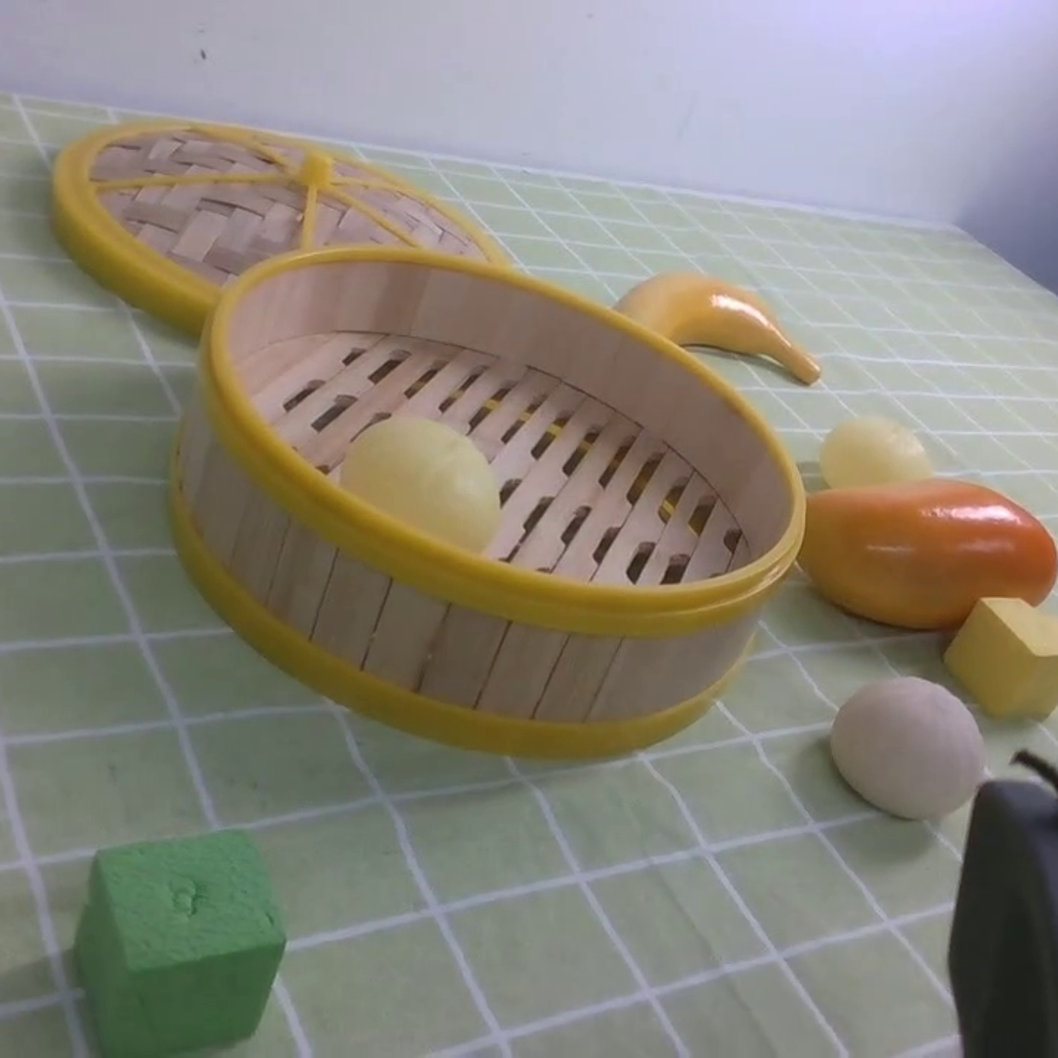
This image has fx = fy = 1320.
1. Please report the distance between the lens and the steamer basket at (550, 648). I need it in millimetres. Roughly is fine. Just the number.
389
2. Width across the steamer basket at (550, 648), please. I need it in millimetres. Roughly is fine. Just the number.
192
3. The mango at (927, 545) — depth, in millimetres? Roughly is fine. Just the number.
522
